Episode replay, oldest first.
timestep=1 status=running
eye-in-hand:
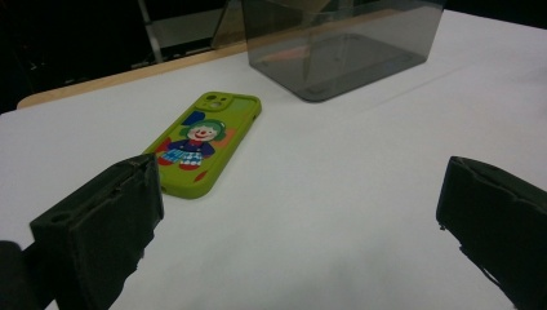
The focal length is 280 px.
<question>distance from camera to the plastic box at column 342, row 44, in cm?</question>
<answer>29.3cm.</answer>
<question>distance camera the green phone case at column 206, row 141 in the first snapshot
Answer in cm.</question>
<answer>26.2cm.</answer>
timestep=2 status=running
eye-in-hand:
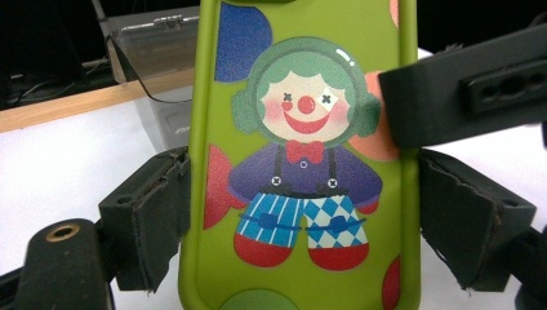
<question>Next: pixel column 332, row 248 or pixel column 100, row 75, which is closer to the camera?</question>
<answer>Pixel column 332, row 248.</answer>
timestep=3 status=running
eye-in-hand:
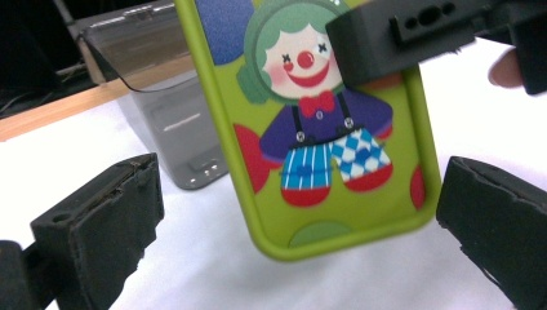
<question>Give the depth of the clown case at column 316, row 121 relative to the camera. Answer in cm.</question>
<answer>9.0cm.</answer>
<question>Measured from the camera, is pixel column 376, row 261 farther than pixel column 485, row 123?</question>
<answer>No.</answer>
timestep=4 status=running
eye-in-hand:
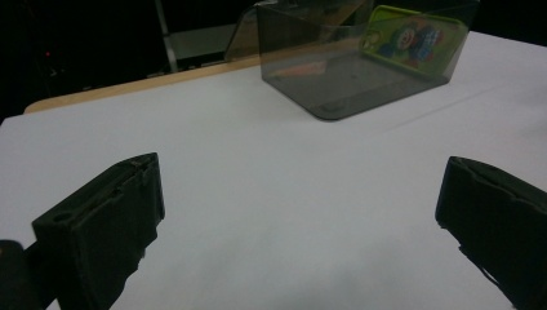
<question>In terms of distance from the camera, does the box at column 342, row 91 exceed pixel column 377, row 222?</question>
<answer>Yes.</answer>
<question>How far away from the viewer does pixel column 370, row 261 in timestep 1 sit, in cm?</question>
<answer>17.6cm.</answer>
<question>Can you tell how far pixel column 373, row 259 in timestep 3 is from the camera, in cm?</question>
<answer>19.0cm.</answer>
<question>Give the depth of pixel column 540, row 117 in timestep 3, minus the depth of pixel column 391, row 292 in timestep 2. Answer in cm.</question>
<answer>21.0cm.</answer>
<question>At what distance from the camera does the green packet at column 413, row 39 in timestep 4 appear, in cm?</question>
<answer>29.6cm.</answer>
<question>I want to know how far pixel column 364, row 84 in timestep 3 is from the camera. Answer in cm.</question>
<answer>8.7cm.</answer>
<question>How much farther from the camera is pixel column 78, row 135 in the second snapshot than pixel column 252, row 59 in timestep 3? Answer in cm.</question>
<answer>21.4cm.</answer>
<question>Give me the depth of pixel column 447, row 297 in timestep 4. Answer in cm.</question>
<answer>15.3cm.</answer>
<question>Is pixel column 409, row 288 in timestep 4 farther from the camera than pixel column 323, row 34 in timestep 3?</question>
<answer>Yes.</answer>
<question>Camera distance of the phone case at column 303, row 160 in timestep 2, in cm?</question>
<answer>8.3cm.</answer>
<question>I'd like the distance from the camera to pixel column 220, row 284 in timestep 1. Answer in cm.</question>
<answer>16.8cm.</answer>
